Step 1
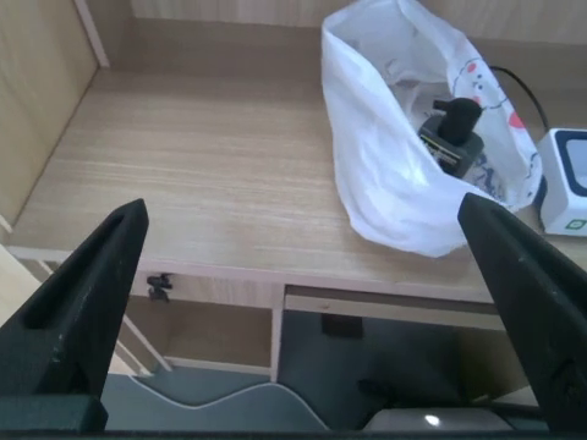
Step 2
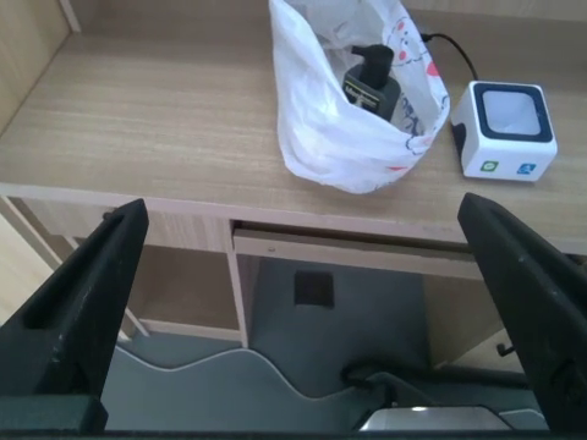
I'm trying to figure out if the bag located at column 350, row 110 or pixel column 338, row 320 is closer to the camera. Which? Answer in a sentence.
The bag located at column 350, row 110 is the nearer one.

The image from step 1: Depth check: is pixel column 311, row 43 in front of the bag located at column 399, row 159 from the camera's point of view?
No

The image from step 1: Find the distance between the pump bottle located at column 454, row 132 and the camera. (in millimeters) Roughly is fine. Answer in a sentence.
The pump bottle located at column 454, row 132 sits about 419 millimetres away.

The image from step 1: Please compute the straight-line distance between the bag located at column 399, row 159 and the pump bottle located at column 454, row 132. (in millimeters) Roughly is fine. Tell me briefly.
Approximately 71 millimetres.

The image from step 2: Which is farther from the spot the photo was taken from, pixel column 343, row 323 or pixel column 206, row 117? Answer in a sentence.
The more distant is pixel column 343, row 323.

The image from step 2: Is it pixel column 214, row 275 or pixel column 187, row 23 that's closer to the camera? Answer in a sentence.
Pretty sure it's pixel column 187, row 23.

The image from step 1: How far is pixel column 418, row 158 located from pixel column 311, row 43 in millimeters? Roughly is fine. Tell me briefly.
Around 389 millimetres, point to point.

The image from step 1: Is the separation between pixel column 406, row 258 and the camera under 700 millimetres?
Yes

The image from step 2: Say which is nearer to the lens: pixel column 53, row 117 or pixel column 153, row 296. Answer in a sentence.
It looks like pixel column 53, row 117 is nearer.

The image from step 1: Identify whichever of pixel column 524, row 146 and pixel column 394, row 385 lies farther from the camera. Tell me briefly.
pixel column 394, row 385

